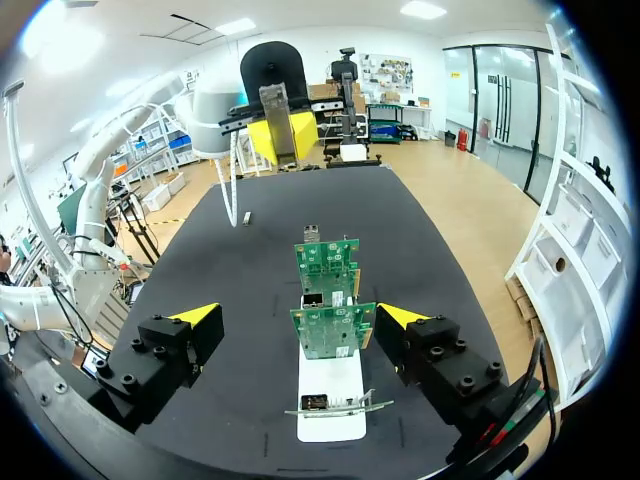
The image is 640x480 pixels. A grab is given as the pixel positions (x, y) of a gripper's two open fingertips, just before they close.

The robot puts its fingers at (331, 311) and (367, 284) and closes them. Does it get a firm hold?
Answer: No

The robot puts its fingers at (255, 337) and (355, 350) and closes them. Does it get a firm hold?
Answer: No

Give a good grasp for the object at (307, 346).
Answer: [[284, 328], [380, 312]]

